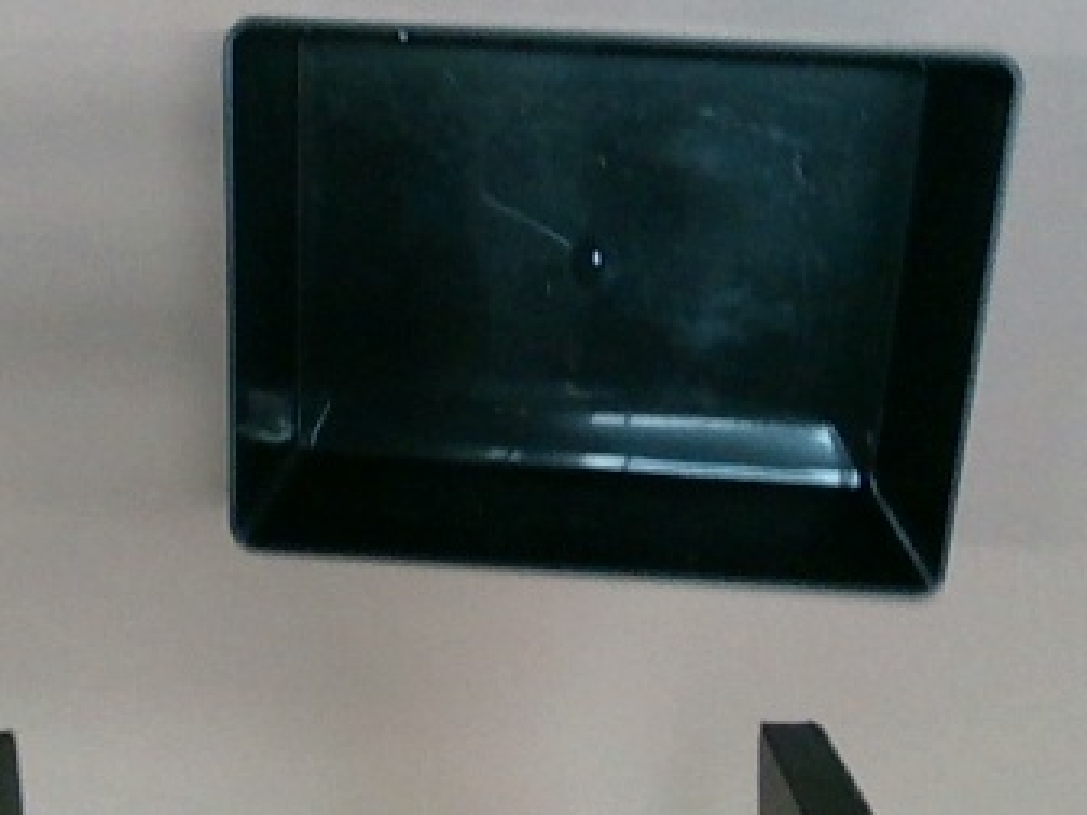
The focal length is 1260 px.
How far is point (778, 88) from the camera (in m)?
0.600
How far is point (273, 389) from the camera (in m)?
0.620
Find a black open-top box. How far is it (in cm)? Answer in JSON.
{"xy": [590, 302], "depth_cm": 63.8}
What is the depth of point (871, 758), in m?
0.692
